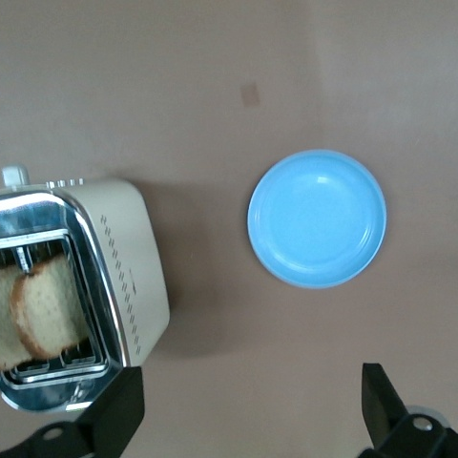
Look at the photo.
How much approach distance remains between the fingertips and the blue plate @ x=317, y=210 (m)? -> approx. 0.39 meters
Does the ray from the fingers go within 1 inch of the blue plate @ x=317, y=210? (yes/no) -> no
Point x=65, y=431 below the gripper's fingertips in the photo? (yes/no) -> yes
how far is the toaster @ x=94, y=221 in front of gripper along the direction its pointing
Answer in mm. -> approx. 227 millimeters
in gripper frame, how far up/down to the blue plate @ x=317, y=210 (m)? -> up by 0.06 meters
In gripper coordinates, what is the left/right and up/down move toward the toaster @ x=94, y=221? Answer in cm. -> left by 18 centimeters / up by 5 centimeters
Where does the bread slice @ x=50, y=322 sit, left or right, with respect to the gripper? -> left
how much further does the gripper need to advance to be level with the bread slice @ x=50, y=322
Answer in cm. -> approx. 20 centimeters
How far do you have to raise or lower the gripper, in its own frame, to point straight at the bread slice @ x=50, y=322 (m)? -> down by 0.05 meters
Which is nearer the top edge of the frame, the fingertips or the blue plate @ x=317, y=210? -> the blue plate @ x=317, y=210
